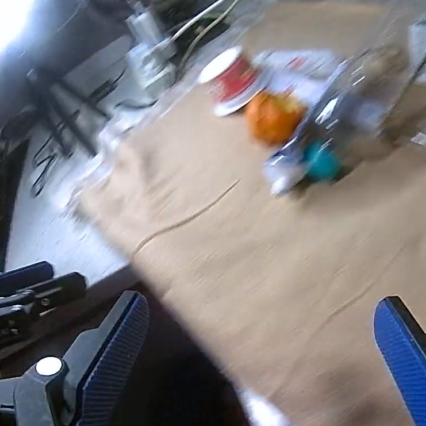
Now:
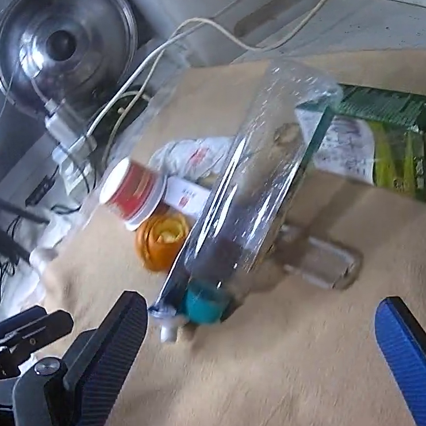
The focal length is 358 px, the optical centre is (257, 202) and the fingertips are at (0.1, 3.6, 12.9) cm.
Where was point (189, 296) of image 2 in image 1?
[314, 147]
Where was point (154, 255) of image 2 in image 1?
[269, 121]
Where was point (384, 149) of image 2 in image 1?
out of view
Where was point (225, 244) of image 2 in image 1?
[346, 116]
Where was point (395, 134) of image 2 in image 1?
out of view
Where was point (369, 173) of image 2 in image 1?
out of view
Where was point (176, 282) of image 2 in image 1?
[304, 134]
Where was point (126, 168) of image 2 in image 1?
[235, 56]
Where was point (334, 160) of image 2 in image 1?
out of view
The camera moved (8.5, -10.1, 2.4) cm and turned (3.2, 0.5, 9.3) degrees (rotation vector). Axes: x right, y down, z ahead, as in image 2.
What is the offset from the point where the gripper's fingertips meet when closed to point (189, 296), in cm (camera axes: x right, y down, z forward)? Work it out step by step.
Same point in image 1: (314, 147)
Lens distortion: small
Corrected for the turn = (314, 147) rotated by (-3.2, -0.5, -9.3) degrees = (302, 159)
Parallax in y = 159 − 296 = -137 px
Pixels from centre = 159 − 202 = -43 px
Depth = (focal length × move down − pixels from centre × move ahead) ÷ parallax = (358 × (-10.1) − (-43) × 2.4) ÷ (-137) = (-3615.8 − (-103.2)) ÷ (-137) = -3512.6 ÷ (-137) = 25.6 cm
Right of the camera ≈ -5.1 cm
Down from the camera ≈ 7.0 cm
From the fingertips = (right, down, depth) − fingertips = (-5.1, 7.0, 25.6) − (0.1, 3.6, 12.9) = (-5.2, 3.4, 12.7) cm
Between the fingers? no
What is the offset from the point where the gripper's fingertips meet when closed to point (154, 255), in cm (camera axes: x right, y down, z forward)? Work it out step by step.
Same point in image 1: (269, 121)
Lens distortion: small
Corrected for the turn = (269, 121) rotated by (-3.2, -0.5, -9.3) degrees = (254, 141)
Parallax in y = 141 − 255 = -114 px
Pixels from centre = 141 − 202 = -61 px
Depth = (focal length × move down − pixels from centre × move ahead) ÷ parallax = (358 × (-10.1) − (-61) × 2.4) ÷ (-114) = (-3615.8 − (-146.4)) ÷ (-114) = -3469.4 ÷ (-114) = 30.4 cm
Right of the camera ≈ -9.1 cm
Down from the camera ≈ 4.7 cm
From the fingertips = (right, down, depth) − fingertips = (-9.1, 4.7, 30.4) − (0.1, 3.6, 12.9) = (-9.2, 1.1, 17.5) cm
Between the fingers? no
